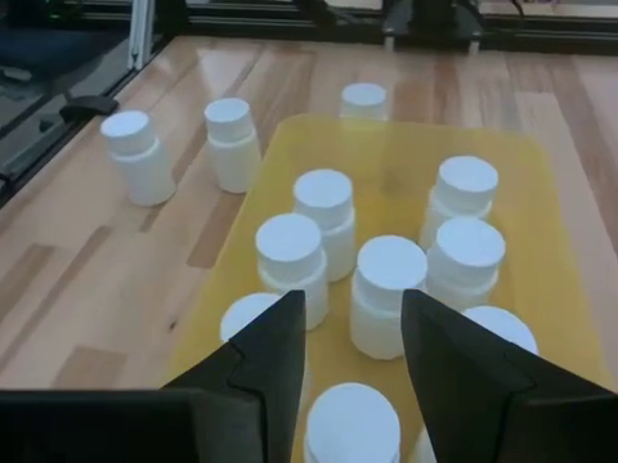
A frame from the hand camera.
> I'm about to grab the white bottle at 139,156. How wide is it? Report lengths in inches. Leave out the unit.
1.4
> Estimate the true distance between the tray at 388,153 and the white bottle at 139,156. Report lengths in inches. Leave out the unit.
7.5
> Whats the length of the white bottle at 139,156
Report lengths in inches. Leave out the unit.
3.0
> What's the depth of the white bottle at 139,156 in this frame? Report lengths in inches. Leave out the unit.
12.6
